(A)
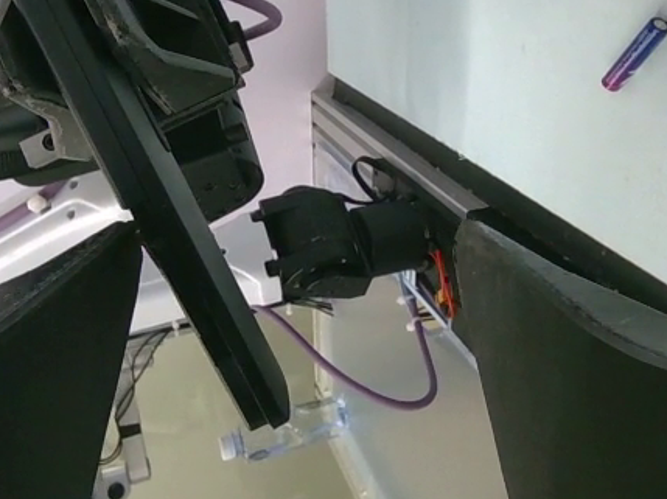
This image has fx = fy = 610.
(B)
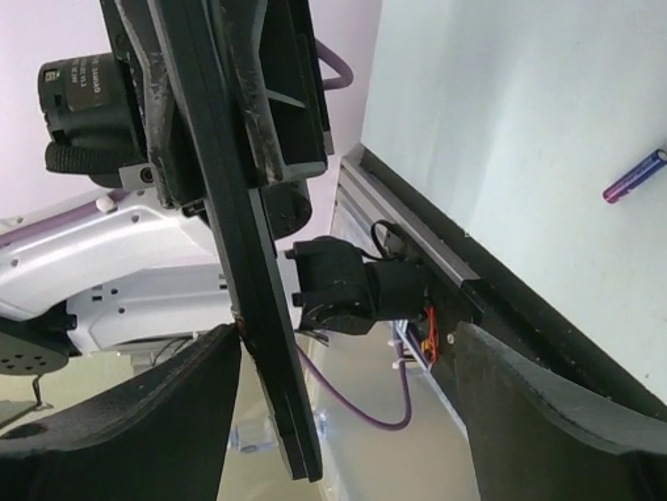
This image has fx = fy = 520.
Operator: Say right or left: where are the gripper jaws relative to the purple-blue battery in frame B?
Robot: left
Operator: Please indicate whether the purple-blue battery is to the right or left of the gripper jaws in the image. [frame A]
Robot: right
